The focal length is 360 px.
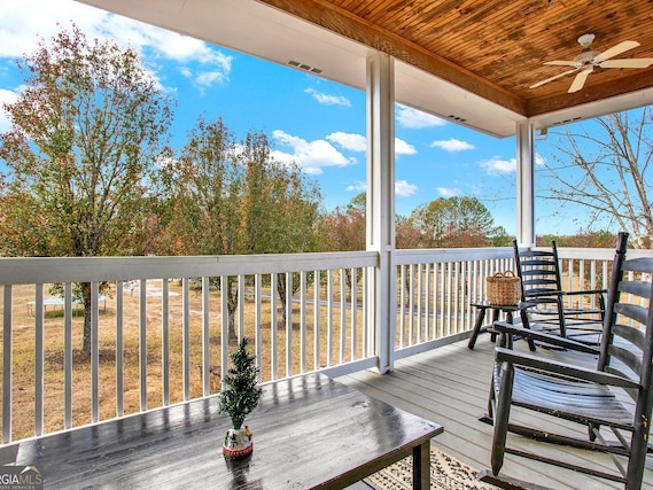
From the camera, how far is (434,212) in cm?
456

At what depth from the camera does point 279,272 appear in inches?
100.0

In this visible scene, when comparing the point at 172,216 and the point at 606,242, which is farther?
the point at 606,242

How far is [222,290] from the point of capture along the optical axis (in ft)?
7.70

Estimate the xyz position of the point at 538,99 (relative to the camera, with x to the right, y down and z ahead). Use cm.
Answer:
(267, -183, 447)

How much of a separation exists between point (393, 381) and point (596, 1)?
3235mm

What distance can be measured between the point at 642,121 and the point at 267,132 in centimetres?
564

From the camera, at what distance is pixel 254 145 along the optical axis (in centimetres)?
316

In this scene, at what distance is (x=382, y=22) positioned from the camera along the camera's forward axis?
283cm

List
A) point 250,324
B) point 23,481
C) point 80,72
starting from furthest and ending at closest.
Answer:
point 250,324, point 80,72, point 23,481

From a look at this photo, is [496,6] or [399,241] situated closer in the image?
[496,6]

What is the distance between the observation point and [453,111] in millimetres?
4379

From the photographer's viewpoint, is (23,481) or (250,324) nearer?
(23,481)

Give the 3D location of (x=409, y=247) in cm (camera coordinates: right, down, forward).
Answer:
(95, 3, 413)

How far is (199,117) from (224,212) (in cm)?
77

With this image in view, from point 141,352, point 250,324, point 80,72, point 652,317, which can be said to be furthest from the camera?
point 250,324

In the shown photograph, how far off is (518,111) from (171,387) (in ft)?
15.7

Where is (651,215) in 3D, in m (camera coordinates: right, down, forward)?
(4.71, -0.43, 5.10)

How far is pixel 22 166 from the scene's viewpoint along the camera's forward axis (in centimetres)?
226

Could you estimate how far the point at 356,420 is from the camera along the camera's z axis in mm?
1371

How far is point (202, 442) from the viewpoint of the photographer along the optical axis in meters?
1.25

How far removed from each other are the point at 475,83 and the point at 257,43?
2367mm

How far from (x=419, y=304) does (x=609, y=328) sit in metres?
1.85
